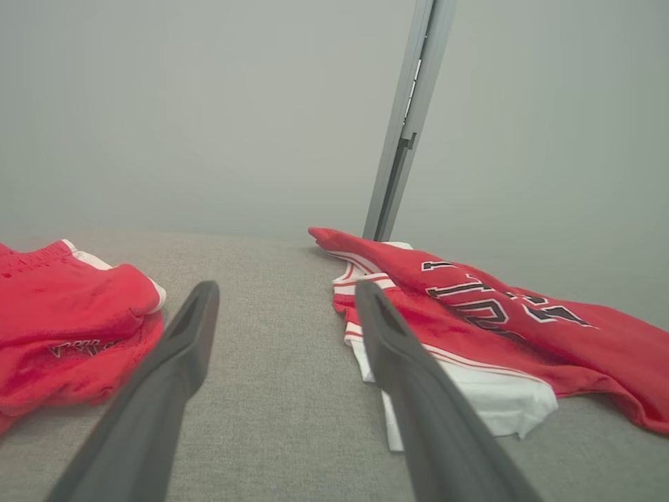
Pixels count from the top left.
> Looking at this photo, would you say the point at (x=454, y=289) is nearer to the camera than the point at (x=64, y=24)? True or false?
true
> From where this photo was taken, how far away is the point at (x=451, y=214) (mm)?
The camera depth at the point at (x=451, y=214) is 818 millimetres.
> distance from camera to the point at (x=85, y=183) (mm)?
From the lens, the point at (x=85, y=183) is about 676 millimetres away.
